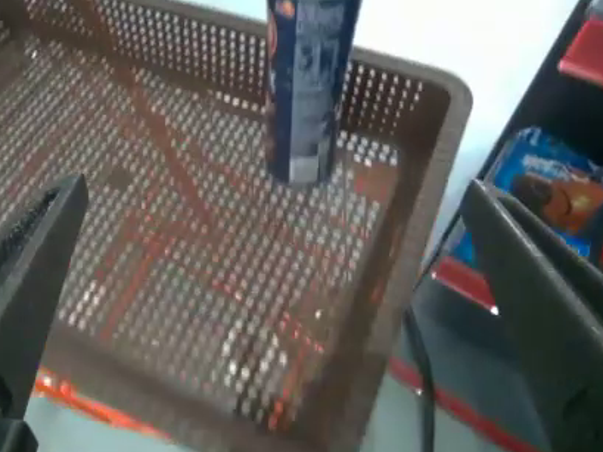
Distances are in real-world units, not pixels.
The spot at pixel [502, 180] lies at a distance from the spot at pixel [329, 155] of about 18 inches.
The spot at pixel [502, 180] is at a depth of 31 inches.
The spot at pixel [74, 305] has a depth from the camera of 15 inches.
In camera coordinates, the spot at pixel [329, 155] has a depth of 17 inches.
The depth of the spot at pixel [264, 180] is 18 inches.
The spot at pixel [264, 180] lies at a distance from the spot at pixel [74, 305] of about 8 inches.
